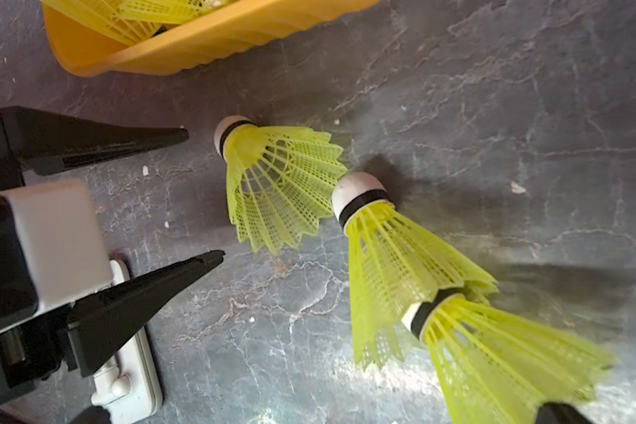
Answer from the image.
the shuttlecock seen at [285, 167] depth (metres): 0.24
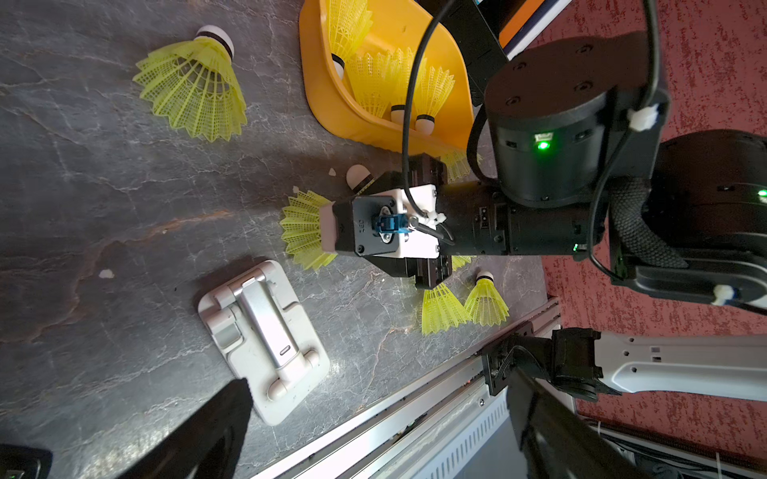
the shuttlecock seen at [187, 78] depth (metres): 0.21
